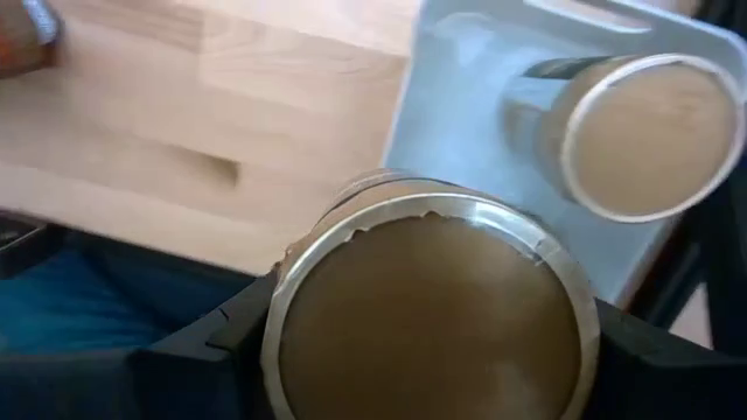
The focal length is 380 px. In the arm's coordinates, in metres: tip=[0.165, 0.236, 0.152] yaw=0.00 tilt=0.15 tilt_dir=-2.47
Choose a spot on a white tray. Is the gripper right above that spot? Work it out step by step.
White tray: pixel (468, 81)
Going straight down, the gripper lands at: (412, 275)
Offset right in the picture: about 0.027 m
Offset up in the picture: about 0.034 m
Picture right, in the arm's axes = (cos(yaw), sin(yaw)) = (cos(0.00), sin(0.00)) = (1.000, 0.000)
Picture up, in the arm's axes = (-sin(yaw), cos(yaw)) = (0.000, 1.000)
Move = offset right * picture right + offset up * picture up = 0.027 * (1.000, 0.000) + 0.034 * (0.000, 1.000) = (0.027, 0.034) m
Target = tip + move = (0.165, 0.236) + (0.027, 0.034) = (0.192, 0.270) m
Distance to move = sqrt(0.027^2 + 0.034^2) = 0.043 m
Lined up (within 0.02 m)? 0.043 >= 0.02, so no
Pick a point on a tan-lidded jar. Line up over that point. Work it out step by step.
Tan-lidded jar: pixel (426, 315)
Going straight down, the gripper lands at: (412, 275)
Offset right in the picture: about 0.003 m
Offset up in the picture: about 0.017 m, after correcting for the viewing angle (in raw pixels, the point is below the landing spot)
Picture right, in the arm's axes = (cos(yaw), sin(yaw)) = (cos(0.00), sin(0.00)) = (1.000, 0.000)
Picture up, in the arm's axes = (-sin(yaw), cos(yaw)) = (0.000, 1.000)
Move = offset right * picture right + offset up * picture up = 0.003 * (1.000, 0.000) + 0.017 * (0.000, 1.000) = (0.003, 0.017) m
Target = tip + move = (0.165, 0.236) + (0.003, 0.017) = (0.168, 0.253) m
Distance to move = sqrt(0.003^2 + 0.017^2) = 0.017 m
Lined up already (within 0.02 m)? 0.017 < 0.02, so yes
